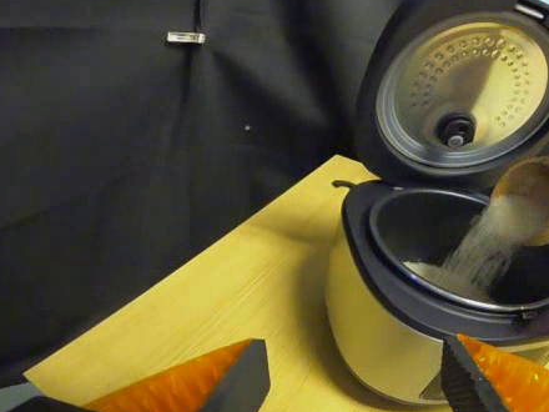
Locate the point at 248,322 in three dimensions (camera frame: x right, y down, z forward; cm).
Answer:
(-3.1, 14.0, 40.7)

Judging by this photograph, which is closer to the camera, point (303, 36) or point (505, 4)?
point (505, 4)

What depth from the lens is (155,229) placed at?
3.281 ft

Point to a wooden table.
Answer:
(250, 331)

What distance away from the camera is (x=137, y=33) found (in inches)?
28.08

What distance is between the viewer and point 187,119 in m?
0.936

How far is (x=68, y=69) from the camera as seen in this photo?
619mm

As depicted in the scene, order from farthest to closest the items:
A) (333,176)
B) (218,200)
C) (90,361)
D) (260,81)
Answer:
(218,200) > (260,81) > (333,176) > (90,361)

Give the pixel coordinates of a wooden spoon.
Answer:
[542,189]

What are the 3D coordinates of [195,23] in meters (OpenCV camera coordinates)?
(-0.202, -0.468, 0.824)

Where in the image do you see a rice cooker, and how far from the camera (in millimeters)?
(426, 306), 265 millimeters

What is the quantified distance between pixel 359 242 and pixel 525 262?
0.197m

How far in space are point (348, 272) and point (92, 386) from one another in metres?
0.259

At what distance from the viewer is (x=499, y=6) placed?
256 mm

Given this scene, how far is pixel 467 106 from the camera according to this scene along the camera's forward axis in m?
0.363

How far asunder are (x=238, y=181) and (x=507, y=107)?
74.2 centimetres

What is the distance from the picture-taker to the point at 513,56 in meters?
0.304

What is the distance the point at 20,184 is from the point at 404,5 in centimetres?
69.1

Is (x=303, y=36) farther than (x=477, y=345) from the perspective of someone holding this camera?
Yes

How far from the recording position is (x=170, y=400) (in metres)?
0.108
